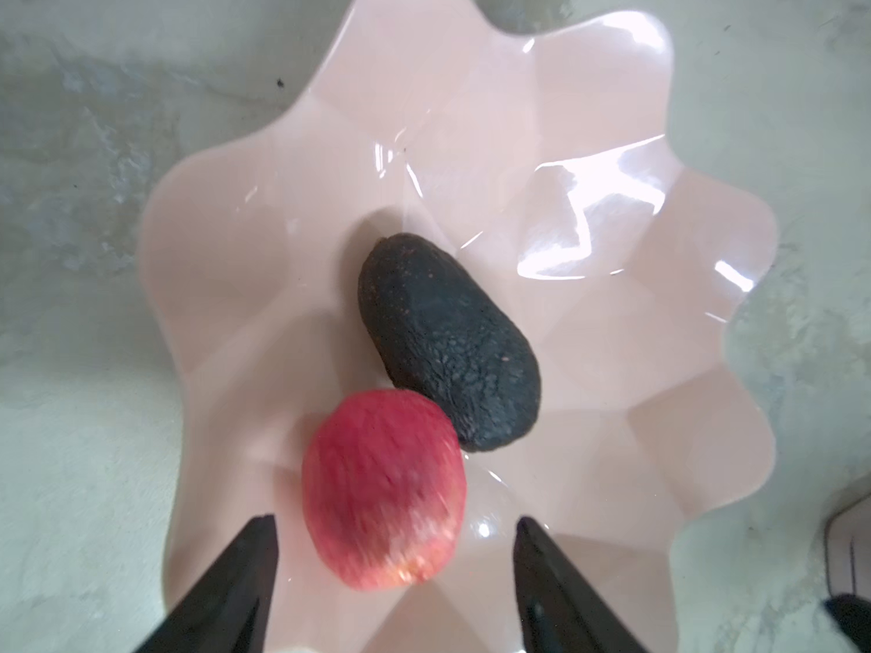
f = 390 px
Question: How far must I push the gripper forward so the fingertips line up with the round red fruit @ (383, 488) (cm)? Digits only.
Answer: 1.5

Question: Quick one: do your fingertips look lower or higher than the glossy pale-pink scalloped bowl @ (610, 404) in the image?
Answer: Lower

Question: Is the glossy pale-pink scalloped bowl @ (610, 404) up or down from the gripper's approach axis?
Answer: down

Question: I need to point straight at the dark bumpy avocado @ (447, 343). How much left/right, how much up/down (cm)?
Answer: right 2.1 / up 1.9

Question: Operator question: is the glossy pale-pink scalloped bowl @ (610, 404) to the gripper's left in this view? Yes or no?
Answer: No

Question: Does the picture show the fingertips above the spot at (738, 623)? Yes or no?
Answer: Yes

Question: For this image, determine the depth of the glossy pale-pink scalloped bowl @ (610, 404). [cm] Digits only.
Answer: 20.6

